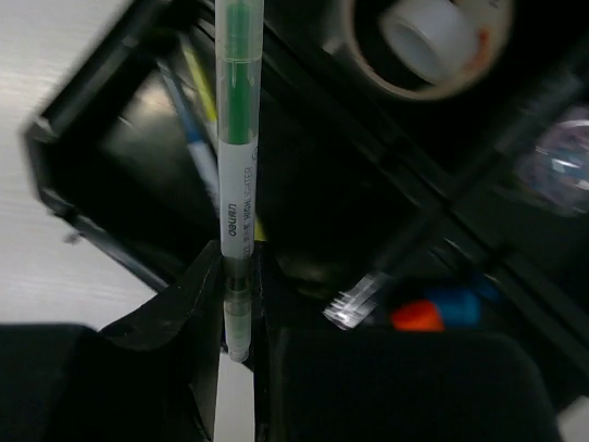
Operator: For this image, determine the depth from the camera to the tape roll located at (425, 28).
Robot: 20.8 centimeters
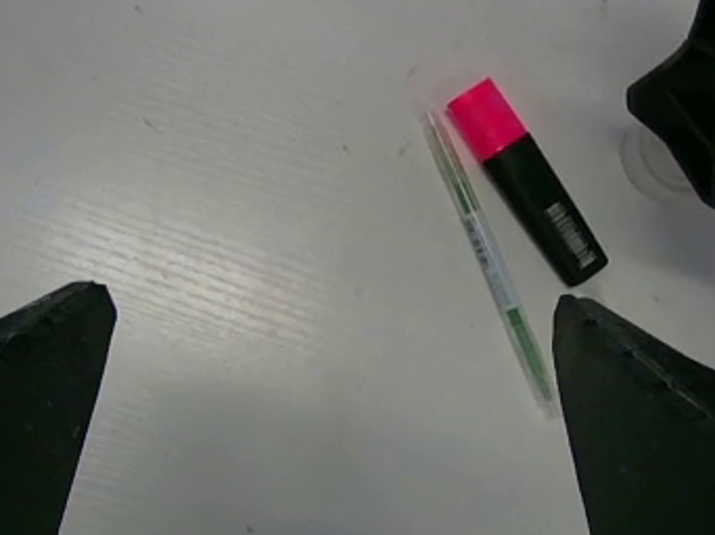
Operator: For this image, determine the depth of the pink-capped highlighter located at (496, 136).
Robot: 37.8 centimeters
